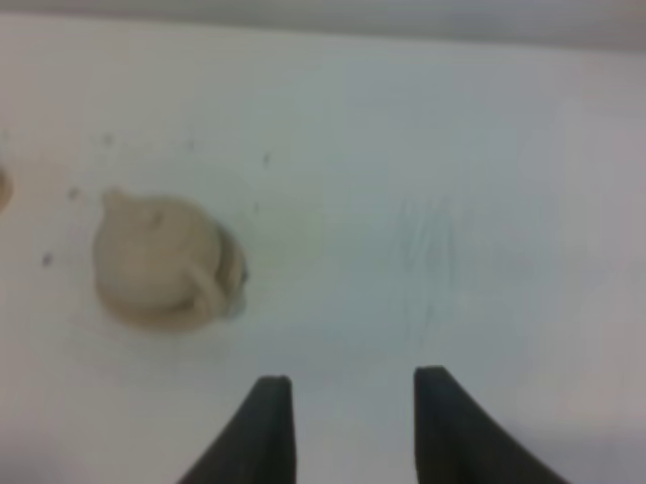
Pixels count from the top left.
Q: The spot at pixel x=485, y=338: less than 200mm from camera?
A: no
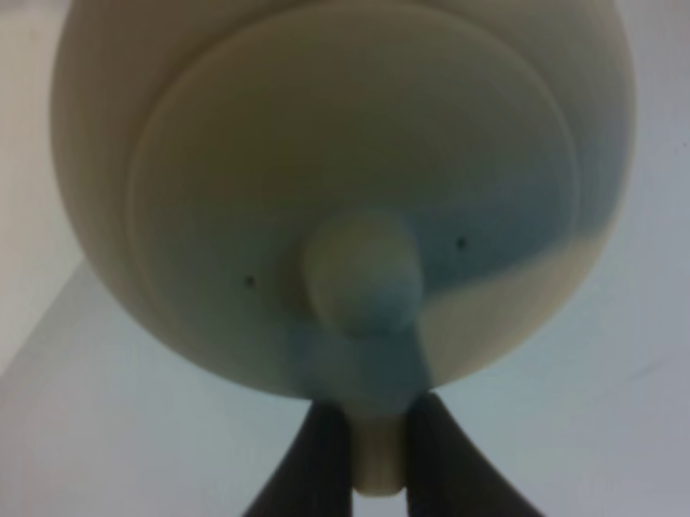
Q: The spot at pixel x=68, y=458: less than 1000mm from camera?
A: yes
